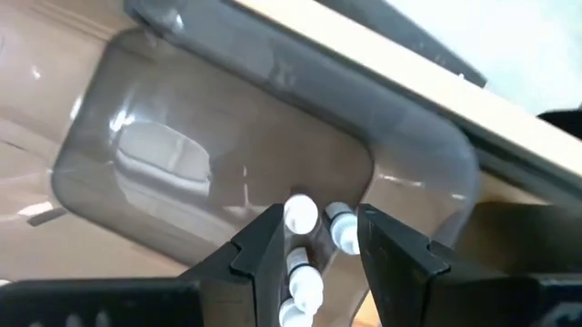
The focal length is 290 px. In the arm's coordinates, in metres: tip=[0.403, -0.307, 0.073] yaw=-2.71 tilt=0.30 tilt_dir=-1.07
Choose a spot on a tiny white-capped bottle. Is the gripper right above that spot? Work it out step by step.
Tiny white-capped bottle: pixel (300, 212)
Going straight down, the gripper lands at: (315, 189)
Error right in the picture ≈ -0.009 m
Error up in the picture ≈ -0.005 m
Picture right, in the arm's axes = (cos(yaw), sin(yaw)) = (cos(-2.71), sin(-2.71)) = (-0.908, -0.418)
Picture up, in the arm's axes = (-sin(yaw), cos(yaw)) = (0.418, -0.908)
Move = error right × picture right + error up × picture up = -0.009 × (-0.908, -0.418) + (-0.005) × (0.418, -0.908) = (0.006, 0.008) m
New position = tip + move = (0.403, -0.307) + (0.006, 0.008) = (0.409, -0.299) m
Length of the move = √(0.006² + 0.008²) = 0.010 m
Lined up (within 0.02 m)? 0.010 < 0.02, so yes
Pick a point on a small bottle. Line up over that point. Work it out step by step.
Small bottle: pixel (306, 281)
Going straight down, the gripper lands at: (315, 189)
Error right in the picture ≈ -0.006 m
Error up in the picture ≈ -0.042 m
Picture right, in the arm's axes = (cos(yaw), sin(yaw)) = (cos(-2.71), sin(-2.71)) = (-0.908, -0.418)
Picture up, in the arm's axes = (-sin(yaw), cos(yaw)) = (0.418, -0.908)
Move = error right × picture right + error up × picture up = -0.006 × (-0.908, -0.418) + (-0.042) × (0.418, -0.908) = (-0.012, 0.041) m
New position = tip + move = (0.403, -0.307) + (-0.012, 0.041) = (0.391, -0.266) m
Length of the move = √((-0.012)² + 0.041²) = 0.043 m
Lined up before moving (within 0.02 m)? 0.043 ≥ 0.02, so no
